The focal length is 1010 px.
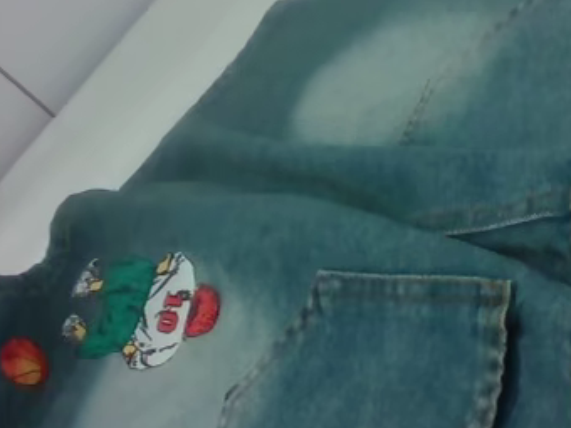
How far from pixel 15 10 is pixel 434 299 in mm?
711

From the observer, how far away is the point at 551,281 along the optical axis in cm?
31.9

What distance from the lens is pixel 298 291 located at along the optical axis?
1.366 ft

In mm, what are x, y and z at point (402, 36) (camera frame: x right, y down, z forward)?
(61, -94, 531)

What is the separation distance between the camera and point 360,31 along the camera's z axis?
57.3 cm

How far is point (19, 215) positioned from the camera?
2.705 feet

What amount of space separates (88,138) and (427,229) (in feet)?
1.666

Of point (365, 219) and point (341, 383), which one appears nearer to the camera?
point (341, 383)

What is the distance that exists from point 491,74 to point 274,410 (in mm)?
172

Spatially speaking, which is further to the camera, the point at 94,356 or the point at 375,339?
the point at 94,356

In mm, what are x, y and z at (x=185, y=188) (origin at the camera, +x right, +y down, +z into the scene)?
(-55, -14, 568)

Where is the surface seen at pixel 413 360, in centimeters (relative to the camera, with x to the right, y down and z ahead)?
(4.3, 4.9, 34.2)

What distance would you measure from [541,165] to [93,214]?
320 mm

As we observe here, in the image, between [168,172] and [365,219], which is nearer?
[365,219]

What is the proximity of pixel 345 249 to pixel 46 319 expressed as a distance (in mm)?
232

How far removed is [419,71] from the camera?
19.34 inches

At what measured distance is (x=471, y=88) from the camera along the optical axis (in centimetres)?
44.0

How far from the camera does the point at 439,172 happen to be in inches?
15.46

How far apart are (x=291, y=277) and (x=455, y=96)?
10.9 centimetres

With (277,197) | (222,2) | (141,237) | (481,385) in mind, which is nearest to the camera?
(481,385)

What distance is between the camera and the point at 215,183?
1.828 ft

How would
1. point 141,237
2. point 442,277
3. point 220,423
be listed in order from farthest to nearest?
point 141,237 > point 220,423 > point 442,277

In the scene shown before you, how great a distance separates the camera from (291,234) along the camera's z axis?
17.44 inches
